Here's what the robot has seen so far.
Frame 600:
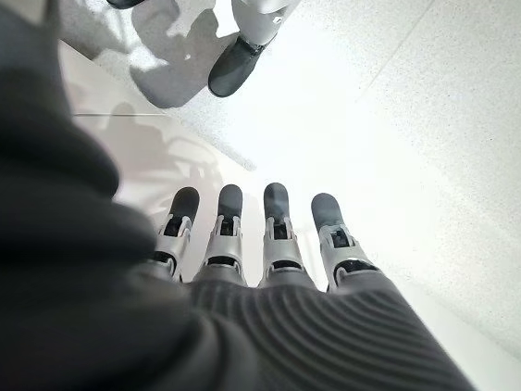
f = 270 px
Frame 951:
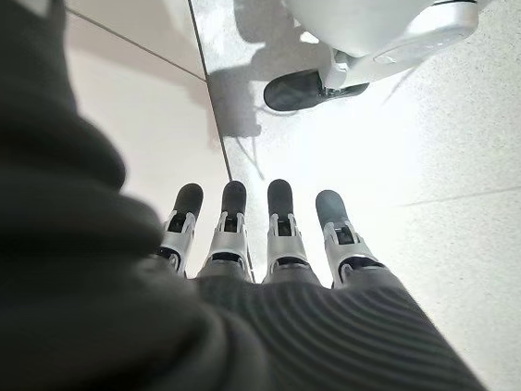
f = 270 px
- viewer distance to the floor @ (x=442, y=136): 46.5 centimeters
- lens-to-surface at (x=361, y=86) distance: 44.8 centimeters
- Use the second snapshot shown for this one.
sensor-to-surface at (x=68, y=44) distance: 16.7 centimeters
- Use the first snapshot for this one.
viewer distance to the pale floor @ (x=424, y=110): 58.1 centimeters
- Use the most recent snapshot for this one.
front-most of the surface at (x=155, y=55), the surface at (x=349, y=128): the surface at (x=155, y=55)
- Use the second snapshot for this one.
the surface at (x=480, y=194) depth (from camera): 47.6 centimeters
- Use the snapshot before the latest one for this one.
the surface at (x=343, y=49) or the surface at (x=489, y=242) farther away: the surface at (x=489, y=242)
